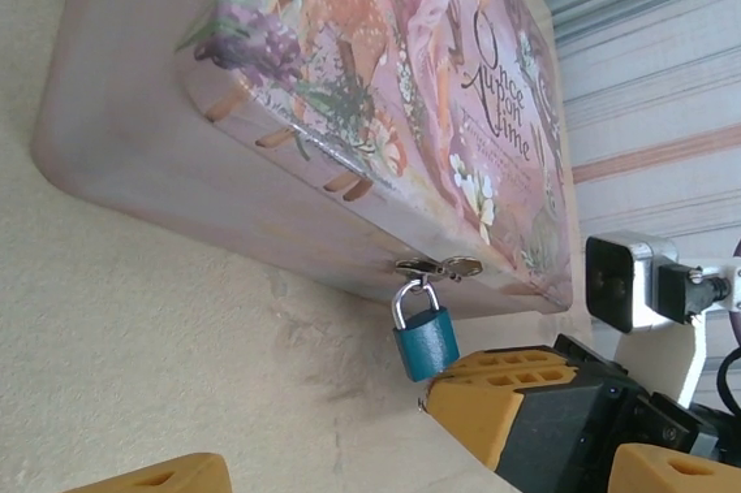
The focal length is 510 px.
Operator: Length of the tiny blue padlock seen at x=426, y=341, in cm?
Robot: 4.1 centimeters
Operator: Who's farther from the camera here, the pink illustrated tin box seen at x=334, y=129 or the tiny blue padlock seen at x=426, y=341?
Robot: The tiny blue padlock
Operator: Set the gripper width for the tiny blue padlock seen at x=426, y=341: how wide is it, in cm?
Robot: 2.5 centimeters
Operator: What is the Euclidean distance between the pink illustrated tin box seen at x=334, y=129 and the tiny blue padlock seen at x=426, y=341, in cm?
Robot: 10.4 centimeters
